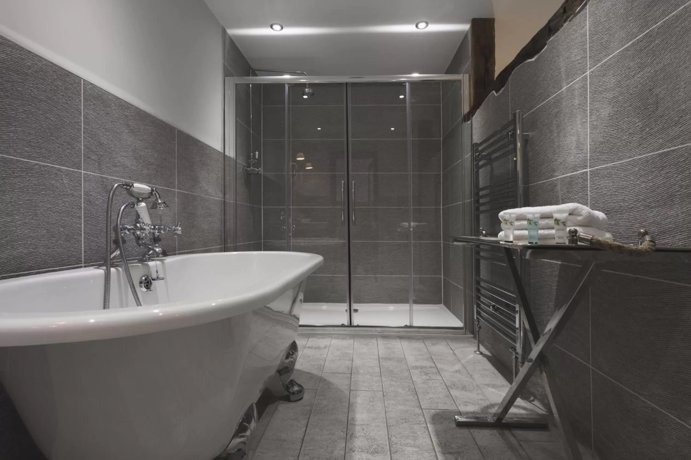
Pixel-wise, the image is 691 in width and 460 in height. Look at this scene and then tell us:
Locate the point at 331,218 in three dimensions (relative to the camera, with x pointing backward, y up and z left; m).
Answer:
(-2.90, 0.09, 0.12)

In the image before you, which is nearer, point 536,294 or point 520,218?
point 520,218

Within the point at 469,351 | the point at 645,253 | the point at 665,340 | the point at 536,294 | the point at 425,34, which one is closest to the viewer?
the point at 645,253

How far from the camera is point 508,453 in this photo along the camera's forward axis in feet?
4.04

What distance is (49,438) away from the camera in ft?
2.39

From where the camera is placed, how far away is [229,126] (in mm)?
2764

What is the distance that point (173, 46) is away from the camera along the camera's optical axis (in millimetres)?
2023

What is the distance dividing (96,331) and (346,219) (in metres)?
2.43

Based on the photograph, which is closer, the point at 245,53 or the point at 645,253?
the point at 645,253

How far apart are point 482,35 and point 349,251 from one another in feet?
6.44

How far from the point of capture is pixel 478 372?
197cm

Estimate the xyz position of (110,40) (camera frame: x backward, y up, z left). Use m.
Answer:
(-1.49, 0.82, 1.01)

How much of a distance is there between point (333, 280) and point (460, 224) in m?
1.14

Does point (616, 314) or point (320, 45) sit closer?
point (616, 314)

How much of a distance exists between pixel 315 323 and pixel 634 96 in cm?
240

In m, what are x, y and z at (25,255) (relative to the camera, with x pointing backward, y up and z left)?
(-1.08, -0.08, 1.00)

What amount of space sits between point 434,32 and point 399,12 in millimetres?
394

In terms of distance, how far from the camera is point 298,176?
9.46ft

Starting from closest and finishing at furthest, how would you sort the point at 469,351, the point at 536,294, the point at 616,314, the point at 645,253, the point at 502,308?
the point at 645,253, the point at 616,314, the point at 536,294, the point at 502,308, the point at 469,351

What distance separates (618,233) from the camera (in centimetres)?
108

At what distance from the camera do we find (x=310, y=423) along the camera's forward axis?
142 cm

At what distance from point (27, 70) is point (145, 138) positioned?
0.61m

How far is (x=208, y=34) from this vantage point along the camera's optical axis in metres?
2.52
